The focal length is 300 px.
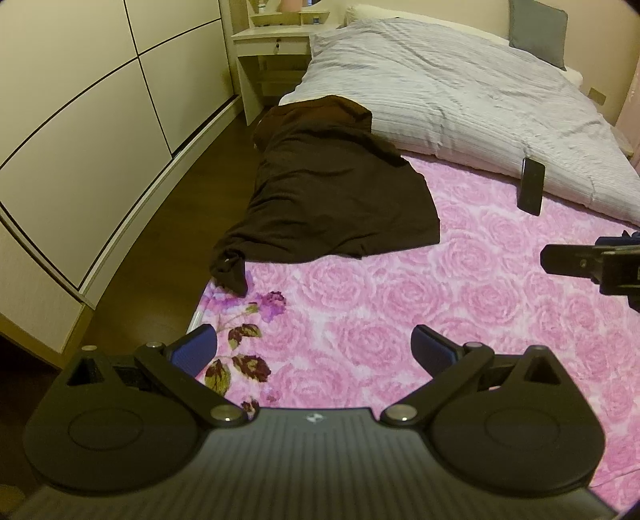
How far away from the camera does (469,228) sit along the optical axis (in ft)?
2.009

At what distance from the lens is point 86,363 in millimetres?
69

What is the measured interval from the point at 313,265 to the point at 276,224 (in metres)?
0.109

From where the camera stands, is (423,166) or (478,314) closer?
(478,314)

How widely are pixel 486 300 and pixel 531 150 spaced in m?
0.505

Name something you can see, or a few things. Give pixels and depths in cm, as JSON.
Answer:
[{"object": "dark brown garment", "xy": [331, 196], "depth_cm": 61.7}, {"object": "dark wooden floor", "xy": [160, 224], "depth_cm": 126.4}, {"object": "pink rose-patterned blanket", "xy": [399, 304], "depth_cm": 50.4}, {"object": "grey striped duvet", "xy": [459, 88], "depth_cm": 81.0}]

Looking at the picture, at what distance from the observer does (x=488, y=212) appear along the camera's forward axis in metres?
0.644

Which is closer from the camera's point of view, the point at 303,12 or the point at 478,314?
the point at 478,314

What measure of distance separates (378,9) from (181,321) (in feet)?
5.501

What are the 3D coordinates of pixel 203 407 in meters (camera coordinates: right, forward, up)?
(-0.027, 0.061, -0.036)

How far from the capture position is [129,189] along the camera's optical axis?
111.0 cm

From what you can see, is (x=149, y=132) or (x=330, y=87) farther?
(x=149, y=132)

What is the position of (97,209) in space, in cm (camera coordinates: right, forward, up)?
(-87.9, 95.5, 18.4)

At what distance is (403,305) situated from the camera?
50.2 centimetres

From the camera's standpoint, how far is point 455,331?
0.473m

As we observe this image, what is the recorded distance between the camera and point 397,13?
3.515 feet

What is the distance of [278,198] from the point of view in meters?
0.609

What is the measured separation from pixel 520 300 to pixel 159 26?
1.657 m
